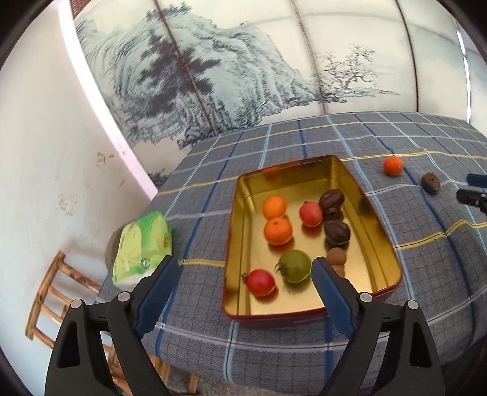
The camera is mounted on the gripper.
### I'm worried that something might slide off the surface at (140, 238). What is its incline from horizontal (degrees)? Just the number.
25

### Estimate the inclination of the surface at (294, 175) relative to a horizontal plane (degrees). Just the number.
87

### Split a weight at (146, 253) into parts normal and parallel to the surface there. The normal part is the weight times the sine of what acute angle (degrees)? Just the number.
45

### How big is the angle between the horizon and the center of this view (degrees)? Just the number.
36

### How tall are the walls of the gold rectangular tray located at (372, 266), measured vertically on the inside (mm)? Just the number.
45

